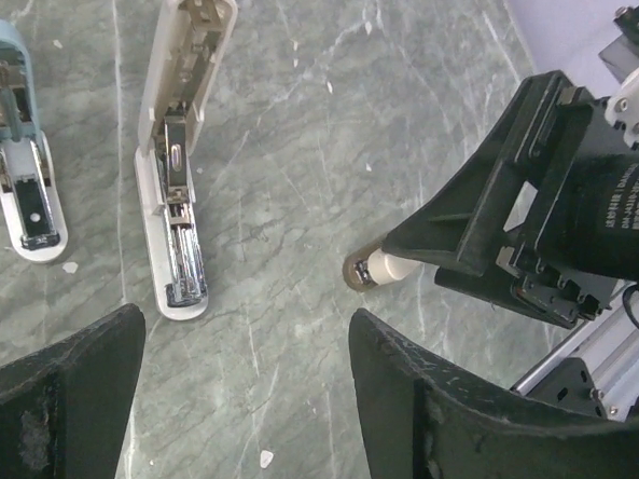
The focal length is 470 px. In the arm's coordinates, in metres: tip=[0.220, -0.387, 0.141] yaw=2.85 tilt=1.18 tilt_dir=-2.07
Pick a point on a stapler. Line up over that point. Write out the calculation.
Stapler: at (15, 139)
Going straight down, the gripper lands at: (150, 340)
Error right in the image ≈ -0.080 m
Error up in the image ≈ 0.094 m
Image right, in the arm's axes = (cos(yaw), sin(yaw)) = (cos(2.85), sin(2.85)) = (-0.958, 0.287)
Image up, in the arm's axes = (-sin(yaw), cos(yaw)) = (-0.287, -0.958)
Move = error right × image right + error up × image up = -0.080 × (-0.958, 0.287) + 0.094 × (-0.287, -0.958) = (0.050, -0.113) m
Target = tip + move = (0.220, -0.387) + (0.050, -0.113) = (0.270, -0.500) m
Distance to move = √(0.050² + (-0.113)²) = 0.124 m
Lined up to begin with (within 0.02 m)? 0.124 ≥ 0.02, so no
